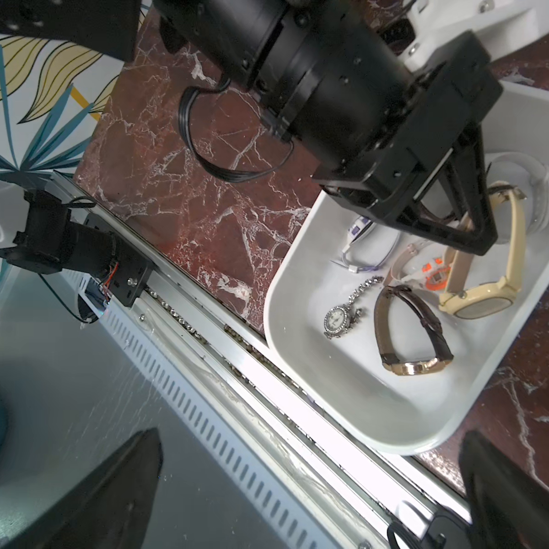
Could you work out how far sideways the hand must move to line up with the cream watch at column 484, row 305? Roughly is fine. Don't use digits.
one hundred ten millimetres to the right

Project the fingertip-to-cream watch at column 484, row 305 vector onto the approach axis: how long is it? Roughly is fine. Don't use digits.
one hundred millimetres

